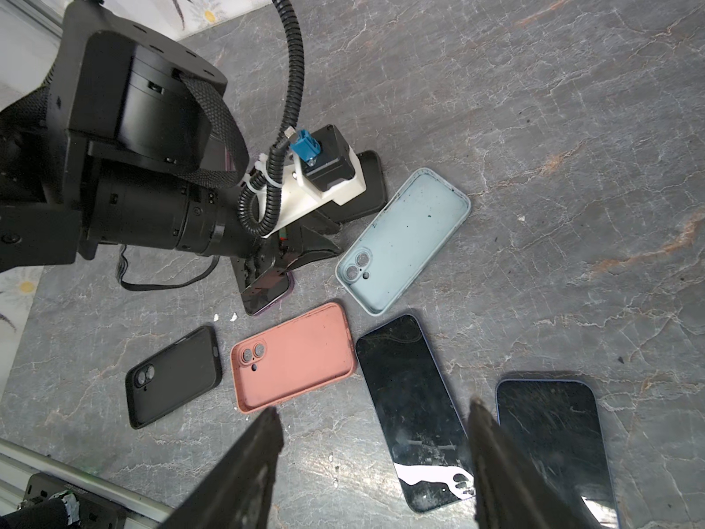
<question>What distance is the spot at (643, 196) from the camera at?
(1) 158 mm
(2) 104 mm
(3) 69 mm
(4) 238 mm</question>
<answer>(4) 238 mm</answer>
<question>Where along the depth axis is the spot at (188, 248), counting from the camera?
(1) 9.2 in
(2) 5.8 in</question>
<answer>(1) 9.2 in</answer>
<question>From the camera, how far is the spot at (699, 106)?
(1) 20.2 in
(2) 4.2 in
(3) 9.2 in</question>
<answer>(3) 9.2 in</answer>
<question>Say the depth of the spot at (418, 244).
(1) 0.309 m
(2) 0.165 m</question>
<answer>(1) 0.309 m</answer>
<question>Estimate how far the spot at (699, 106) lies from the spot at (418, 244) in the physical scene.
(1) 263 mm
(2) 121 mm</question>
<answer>(1) 263 mm</answer>
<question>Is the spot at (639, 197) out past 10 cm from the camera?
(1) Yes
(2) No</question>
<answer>(1) Yes</answer>
